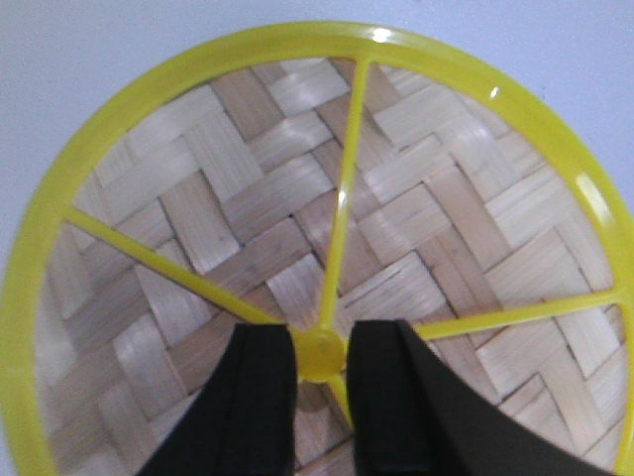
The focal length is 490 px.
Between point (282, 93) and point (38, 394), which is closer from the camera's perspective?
point (38, 394)

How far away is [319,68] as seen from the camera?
19.3 cm

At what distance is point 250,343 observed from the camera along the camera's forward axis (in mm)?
104

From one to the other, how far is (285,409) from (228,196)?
3.96 inches

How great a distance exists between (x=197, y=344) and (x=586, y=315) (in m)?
0.132

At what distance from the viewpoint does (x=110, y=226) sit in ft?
0.555

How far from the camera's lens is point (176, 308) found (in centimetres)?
16.0

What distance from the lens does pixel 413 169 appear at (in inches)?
7.21

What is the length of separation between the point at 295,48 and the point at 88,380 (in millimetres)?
140

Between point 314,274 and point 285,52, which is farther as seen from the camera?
point 285,52

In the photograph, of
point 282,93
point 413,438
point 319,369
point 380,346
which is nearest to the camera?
point 413,438

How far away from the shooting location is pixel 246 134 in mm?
182

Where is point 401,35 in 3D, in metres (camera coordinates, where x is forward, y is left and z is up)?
(0.197, -0.035, 0.077)

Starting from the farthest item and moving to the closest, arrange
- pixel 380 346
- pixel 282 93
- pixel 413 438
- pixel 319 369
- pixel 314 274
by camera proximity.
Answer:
pixel 282 93, pixel 314 274, pixel 319 369, pixel 380 346, pixel 413 438

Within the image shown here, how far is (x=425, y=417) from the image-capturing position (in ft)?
0.274

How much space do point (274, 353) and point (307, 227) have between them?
0.075 m

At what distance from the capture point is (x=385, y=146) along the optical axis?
0.185 m

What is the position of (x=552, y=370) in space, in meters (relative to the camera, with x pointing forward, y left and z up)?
(0.163, -0.079, -0.047)

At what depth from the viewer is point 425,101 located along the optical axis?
0.632 ft

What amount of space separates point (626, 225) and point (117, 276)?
18.1 cm

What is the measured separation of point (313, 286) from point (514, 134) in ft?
0.330

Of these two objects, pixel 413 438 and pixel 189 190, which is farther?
pixel 189 190

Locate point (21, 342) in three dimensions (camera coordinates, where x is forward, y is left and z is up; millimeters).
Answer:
(160, 95, -38)
